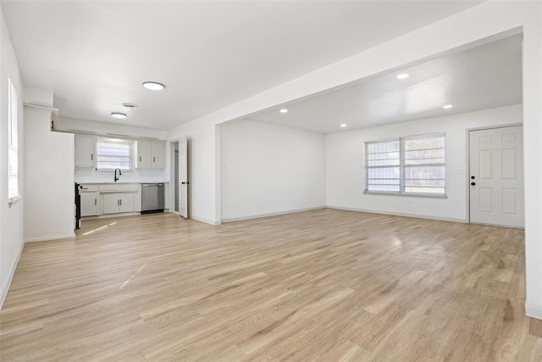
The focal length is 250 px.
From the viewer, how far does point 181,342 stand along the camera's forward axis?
5.43 feet

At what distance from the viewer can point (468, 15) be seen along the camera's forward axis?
2223 mm

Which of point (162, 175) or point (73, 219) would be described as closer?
point (73, 219)

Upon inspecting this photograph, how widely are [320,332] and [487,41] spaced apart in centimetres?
277

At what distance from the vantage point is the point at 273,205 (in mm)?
7109

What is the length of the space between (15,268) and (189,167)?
411cm

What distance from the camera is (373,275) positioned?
2.79m

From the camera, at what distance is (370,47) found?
2.87 m

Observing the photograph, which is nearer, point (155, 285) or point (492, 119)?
point (155, 285)

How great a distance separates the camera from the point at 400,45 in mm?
2660

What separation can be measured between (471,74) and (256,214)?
16.6 ft

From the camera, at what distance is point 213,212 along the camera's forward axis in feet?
18.8

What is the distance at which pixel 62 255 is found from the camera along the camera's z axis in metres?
3.48

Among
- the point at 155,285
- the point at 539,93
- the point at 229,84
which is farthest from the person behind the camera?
the point at 229,84

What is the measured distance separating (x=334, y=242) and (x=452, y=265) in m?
1.60

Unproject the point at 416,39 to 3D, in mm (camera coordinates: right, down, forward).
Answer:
(1453, -1415, 2547)

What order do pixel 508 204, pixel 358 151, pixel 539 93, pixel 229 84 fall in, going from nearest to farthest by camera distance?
1. pixel 539 93
2. pixel 229 84
3. pixel 508 204
4. pixel 358 151

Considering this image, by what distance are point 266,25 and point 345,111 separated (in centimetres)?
360

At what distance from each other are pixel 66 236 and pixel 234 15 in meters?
4.63

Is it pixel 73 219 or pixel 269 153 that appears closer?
pixel 73 219

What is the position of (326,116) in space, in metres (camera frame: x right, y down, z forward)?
(1.33, -1.55, 6.11)

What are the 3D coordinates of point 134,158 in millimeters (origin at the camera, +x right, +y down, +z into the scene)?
(-4015, -646, 7473)

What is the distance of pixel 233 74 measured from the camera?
360 centimetres
